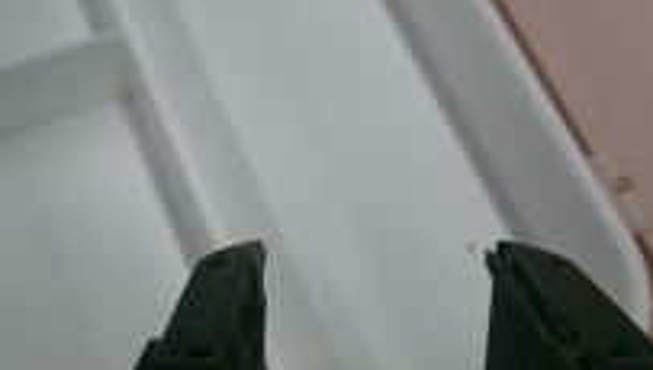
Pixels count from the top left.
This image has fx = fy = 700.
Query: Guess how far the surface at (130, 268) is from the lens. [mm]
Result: roughly 193 millimetres
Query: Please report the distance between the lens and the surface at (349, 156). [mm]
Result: roughly 199 millimetres
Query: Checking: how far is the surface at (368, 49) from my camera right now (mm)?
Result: roughly 210 millimetres
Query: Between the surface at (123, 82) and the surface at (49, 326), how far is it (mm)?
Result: roughly 72 millimetres
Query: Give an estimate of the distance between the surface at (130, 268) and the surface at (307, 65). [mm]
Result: roughly 77 millimetres
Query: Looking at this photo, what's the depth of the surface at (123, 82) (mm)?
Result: roughly 203 millimetres
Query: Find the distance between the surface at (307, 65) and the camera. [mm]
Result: roughly 208 millimetres
